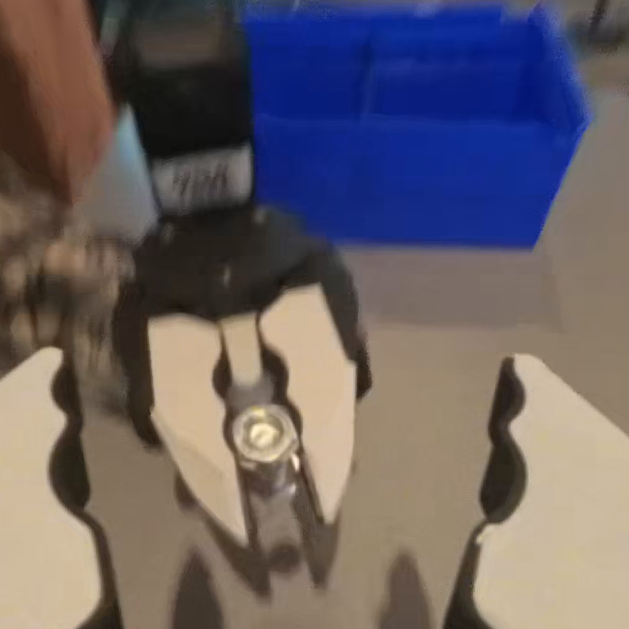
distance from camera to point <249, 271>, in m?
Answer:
approx. 0.256 m
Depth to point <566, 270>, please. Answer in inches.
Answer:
approx. 18.8 in
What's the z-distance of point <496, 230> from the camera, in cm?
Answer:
approx. 48.5 cm
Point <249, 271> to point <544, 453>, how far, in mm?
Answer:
approx. 175 mm
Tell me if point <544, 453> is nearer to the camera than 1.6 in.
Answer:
no
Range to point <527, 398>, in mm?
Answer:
approx. 109 mm
